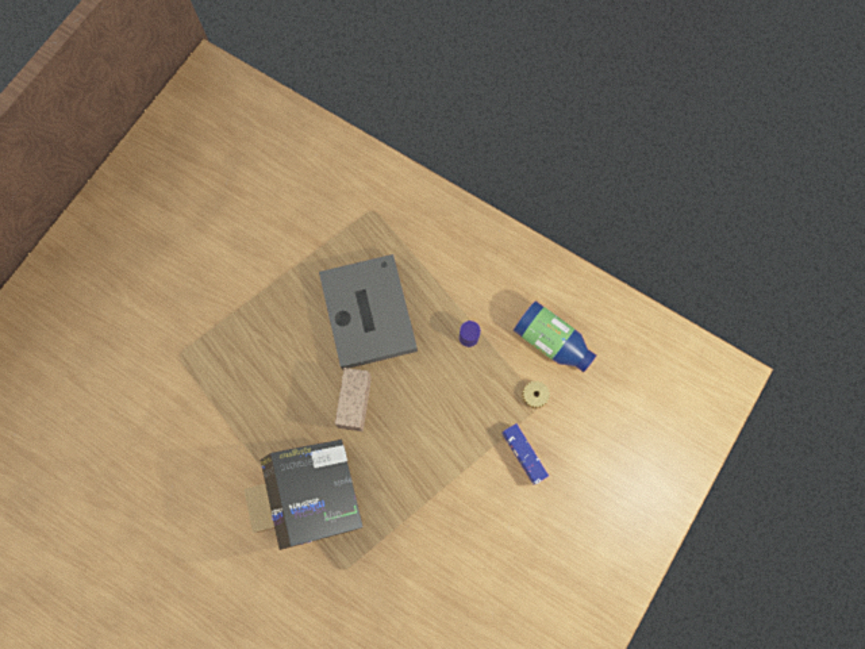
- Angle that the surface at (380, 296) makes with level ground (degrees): 0°
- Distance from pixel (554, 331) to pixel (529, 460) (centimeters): 17 cm
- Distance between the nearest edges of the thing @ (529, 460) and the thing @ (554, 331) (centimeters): 10 cm
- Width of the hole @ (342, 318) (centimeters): 2 cm
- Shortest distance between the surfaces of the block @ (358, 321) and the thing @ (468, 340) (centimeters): 6 cm
